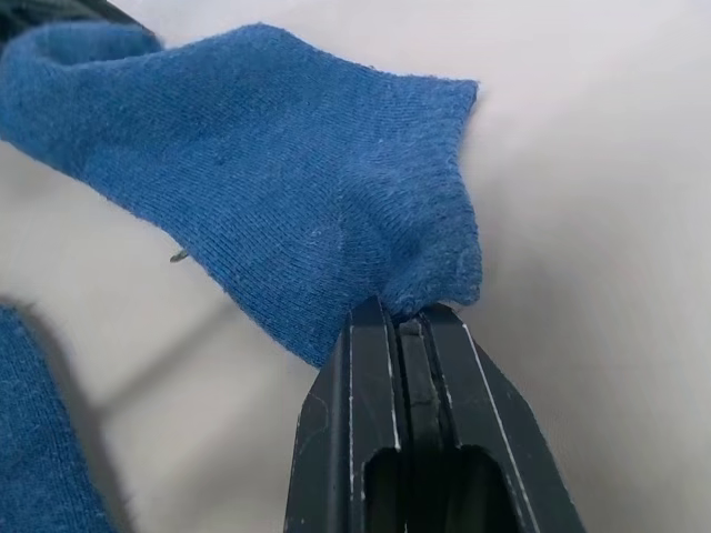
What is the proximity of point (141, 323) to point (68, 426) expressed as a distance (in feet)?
0.092

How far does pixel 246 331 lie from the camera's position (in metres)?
0.101

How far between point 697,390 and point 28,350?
155mm

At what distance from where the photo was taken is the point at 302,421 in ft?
0.202

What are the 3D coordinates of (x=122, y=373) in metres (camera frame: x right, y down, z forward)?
(-0.056, 0.026, 0.106)

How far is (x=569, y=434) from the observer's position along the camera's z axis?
0.282ft

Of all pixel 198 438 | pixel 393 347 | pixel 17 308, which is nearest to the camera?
pixel 393 347

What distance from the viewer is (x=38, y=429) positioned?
0.100 m

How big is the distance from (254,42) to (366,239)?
0.074m

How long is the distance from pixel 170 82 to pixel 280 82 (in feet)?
0.100

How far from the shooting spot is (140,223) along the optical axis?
0.392ft

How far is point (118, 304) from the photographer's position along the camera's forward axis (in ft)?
0.379

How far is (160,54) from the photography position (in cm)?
12.2

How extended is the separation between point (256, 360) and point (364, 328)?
0.115 ft

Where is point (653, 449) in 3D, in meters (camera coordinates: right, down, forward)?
(0.059, 0.035, 0.084)

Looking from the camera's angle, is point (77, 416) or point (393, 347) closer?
point (393, 347)

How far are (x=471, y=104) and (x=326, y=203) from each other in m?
0.055

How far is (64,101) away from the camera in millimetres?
115

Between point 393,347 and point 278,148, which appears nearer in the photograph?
point 393,347

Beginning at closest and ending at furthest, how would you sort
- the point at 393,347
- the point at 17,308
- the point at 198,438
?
1. the point at 393,347
2. the point at 198,438
3. the point at 17,308

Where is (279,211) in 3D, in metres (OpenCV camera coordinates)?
(-0.017, -0.013, 0.106)

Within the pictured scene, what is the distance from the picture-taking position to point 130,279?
0.387 feet
